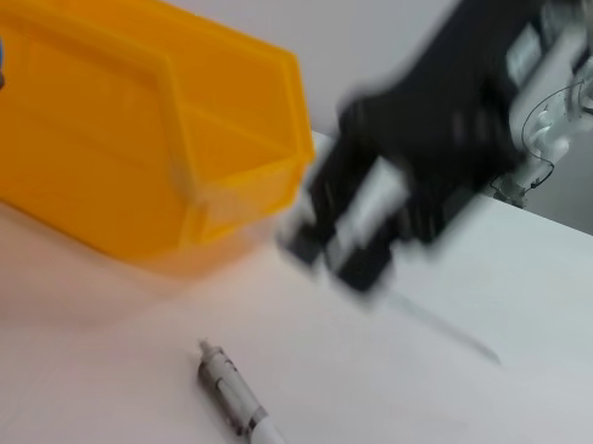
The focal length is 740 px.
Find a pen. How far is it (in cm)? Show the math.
Position in the image: (233, 393)
Edges: (219, 408), (249, 388)
Size in the image = √((249 − 219)² + (408 − 388)²) = 36 px
Actual size ≈ 1.4 cm
Distance from the camera = focal length × actual size ÷ size in the image = 740 × 1.4 ÷ 36 = 28.8 cm
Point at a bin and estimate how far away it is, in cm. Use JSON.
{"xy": [135, 146], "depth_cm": 37.3}
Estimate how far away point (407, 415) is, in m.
0.352
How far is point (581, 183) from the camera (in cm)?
221.0
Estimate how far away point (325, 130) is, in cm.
82.5
